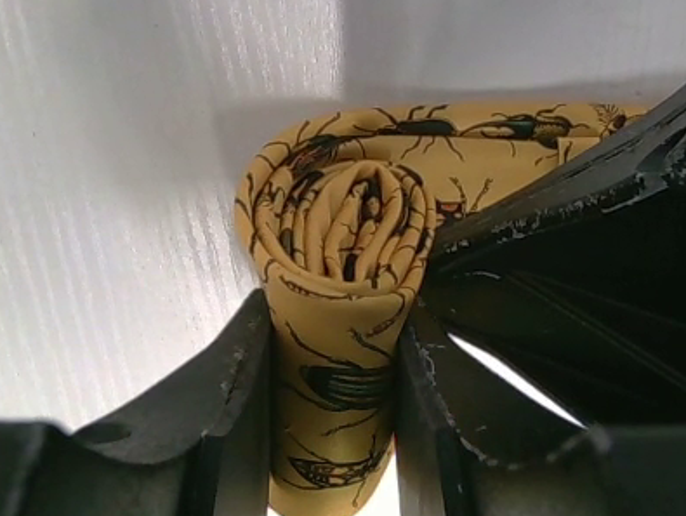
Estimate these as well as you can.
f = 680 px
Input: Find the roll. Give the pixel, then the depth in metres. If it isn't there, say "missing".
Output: (x=339, y=219), 0.131m
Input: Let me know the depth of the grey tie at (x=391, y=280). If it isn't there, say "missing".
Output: missing
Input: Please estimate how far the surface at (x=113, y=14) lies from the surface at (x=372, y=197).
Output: 0.073m.
